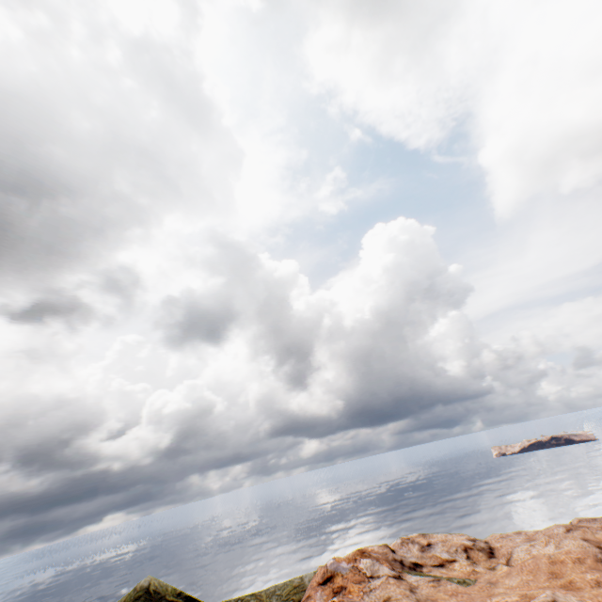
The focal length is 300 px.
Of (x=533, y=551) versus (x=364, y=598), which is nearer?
(x=364, y=598)

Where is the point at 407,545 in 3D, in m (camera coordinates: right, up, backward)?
(11.84, -27.07, -33.38)

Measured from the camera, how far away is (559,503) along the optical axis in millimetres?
76375

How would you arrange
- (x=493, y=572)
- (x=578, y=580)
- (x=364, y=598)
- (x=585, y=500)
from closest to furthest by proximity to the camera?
(x=364, y=598)
(x=578, y=580)
(x=493, y=572)
(x=585, y=500)

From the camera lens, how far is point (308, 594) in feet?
72.0

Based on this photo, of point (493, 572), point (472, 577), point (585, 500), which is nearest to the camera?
point (472, 577)

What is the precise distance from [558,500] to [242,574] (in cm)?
8391

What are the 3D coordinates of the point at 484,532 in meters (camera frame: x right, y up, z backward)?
(42.15, -53.15, -69.00)

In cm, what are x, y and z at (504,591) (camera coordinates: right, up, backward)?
(1584, -2257, -2341)

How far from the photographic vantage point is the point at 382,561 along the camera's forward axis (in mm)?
26891

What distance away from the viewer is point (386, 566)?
24500 millimetres

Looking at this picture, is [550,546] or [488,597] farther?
[550,546]

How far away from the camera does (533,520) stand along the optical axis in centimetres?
6969

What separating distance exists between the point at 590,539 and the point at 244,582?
238ft

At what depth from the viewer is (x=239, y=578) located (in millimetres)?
74875

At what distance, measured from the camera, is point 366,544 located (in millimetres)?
78312

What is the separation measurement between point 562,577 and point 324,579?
1951cm

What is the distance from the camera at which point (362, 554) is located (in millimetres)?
26875

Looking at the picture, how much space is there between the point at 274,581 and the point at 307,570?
7824 mm

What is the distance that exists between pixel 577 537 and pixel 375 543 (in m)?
60.6

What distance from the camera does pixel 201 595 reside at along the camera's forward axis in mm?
69375

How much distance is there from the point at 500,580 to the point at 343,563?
15.3 m

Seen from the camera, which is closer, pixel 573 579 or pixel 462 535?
pixel 573 579
